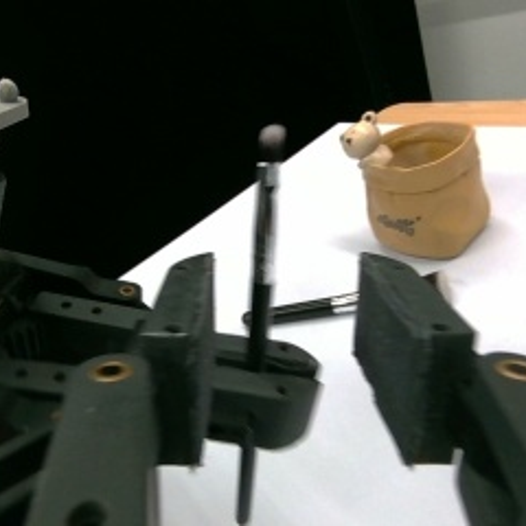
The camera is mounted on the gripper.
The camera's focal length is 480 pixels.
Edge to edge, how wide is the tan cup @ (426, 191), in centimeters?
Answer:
7.6
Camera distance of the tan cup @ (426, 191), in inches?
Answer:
12.1
